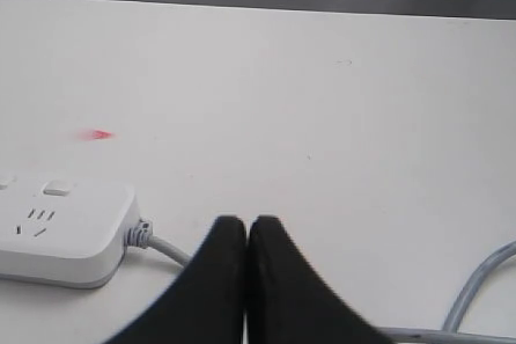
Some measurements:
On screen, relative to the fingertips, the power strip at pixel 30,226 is higher.
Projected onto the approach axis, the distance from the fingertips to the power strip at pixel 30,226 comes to 20.0 cm.
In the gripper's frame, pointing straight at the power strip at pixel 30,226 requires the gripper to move down.
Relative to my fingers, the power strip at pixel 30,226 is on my left.
